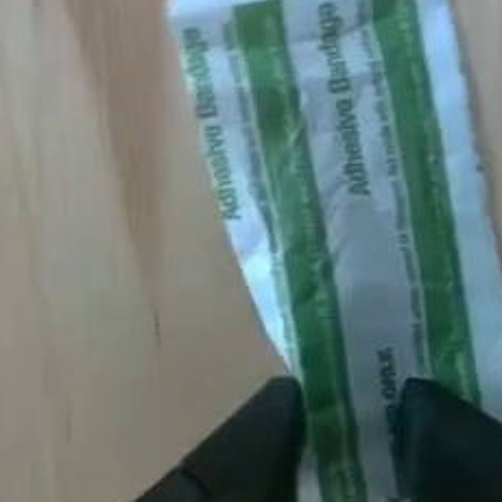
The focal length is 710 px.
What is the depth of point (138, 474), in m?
0.085
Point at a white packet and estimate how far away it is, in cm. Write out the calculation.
Location: (319, 53)
Opposite edges: (247, 280), (490, 227)
Span in the image = √((490 - 247)² + (280 - 227)²) = 249 px
Physical span ≈ 2.8 cm
Depth = focal length × physical span / span in the image = 710 × 2.8 / 249 = 8.0 cm
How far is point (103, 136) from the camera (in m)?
0.078
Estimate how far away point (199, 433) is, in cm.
8.4
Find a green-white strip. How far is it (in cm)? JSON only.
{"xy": [300, 232], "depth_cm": 8.2}
